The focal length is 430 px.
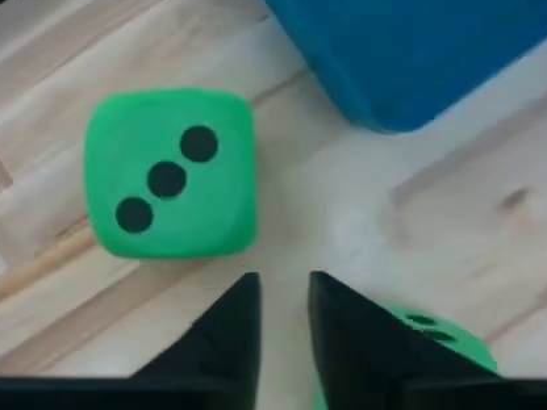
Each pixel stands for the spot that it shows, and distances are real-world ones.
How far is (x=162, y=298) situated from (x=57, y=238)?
0.08m

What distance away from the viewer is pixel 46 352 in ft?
0.88

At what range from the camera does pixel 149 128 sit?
188 millimetres

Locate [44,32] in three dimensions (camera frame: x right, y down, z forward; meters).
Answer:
(-0.144, -0.108, 0.258)

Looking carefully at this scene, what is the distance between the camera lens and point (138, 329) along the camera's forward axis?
0.892ft

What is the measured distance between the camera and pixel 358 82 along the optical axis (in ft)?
0.88

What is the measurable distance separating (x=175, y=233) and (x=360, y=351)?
13.3 cm

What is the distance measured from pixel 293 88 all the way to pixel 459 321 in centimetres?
18.5

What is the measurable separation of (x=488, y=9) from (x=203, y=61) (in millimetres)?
179

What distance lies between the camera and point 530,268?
284 millimetres

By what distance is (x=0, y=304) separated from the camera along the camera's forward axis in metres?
0.27

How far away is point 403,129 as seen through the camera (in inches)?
8.10

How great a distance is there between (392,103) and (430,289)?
0.405 ft

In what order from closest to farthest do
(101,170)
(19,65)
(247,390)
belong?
1. (247,390)
2. (101,170)
3. (19,65)

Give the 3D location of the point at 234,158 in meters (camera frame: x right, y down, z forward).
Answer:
(-0.018, -0.021, 0.191)

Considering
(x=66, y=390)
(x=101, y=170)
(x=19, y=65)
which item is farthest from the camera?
(x=19, y=65)

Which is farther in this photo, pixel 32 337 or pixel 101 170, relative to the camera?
pixel 32 337

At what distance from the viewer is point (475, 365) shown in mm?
65

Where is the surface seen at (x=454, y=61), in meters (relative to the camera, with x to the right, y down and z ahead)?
(0.112, -0.089, 0.272)

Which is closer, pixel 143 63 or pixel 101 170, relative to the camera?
pixel 101 170

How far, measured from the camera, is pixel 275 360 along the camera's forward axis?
278 millimetres

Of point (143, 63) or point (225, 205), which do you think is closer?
point (225, 205)

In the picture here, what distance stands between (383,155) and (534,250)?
0.12 meters
